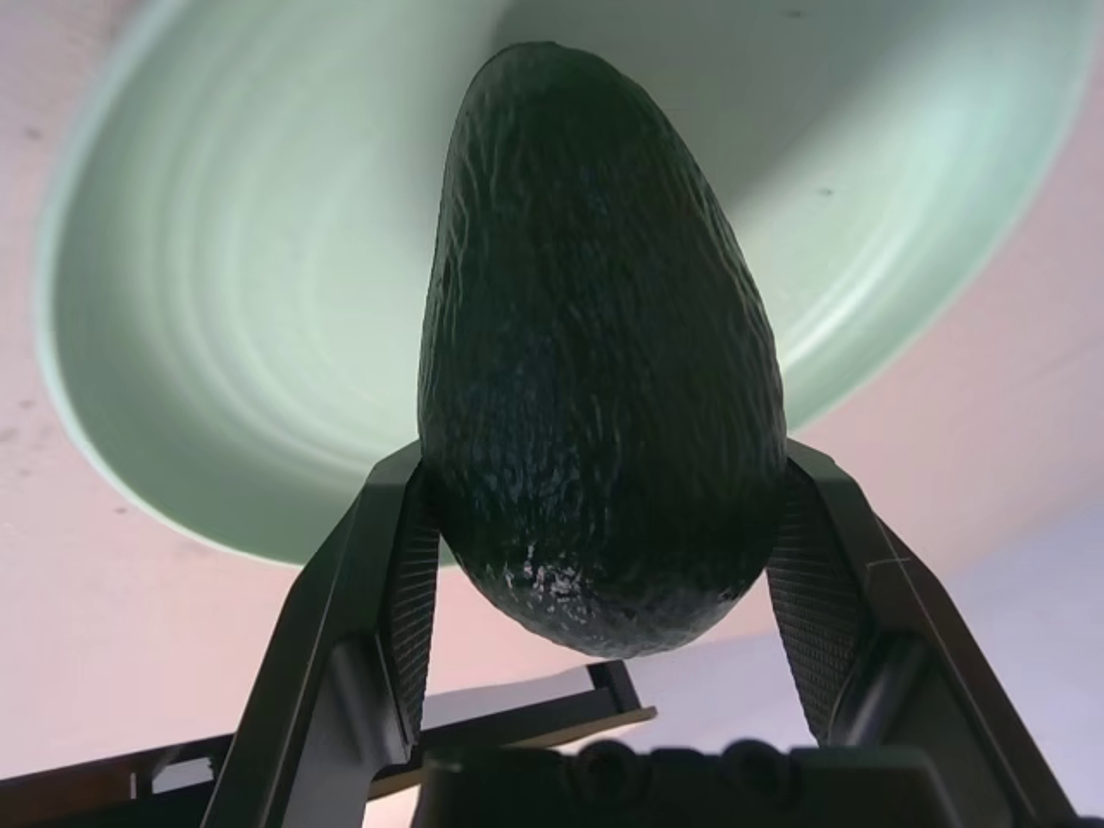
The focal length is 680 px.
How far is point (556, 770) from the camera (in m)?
0.061
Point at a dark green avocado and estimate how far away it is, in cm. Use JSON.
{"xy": [604, 421], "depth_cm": 8.8}
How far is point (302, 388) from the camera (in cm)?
16.5
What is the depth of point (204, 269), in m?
0.131
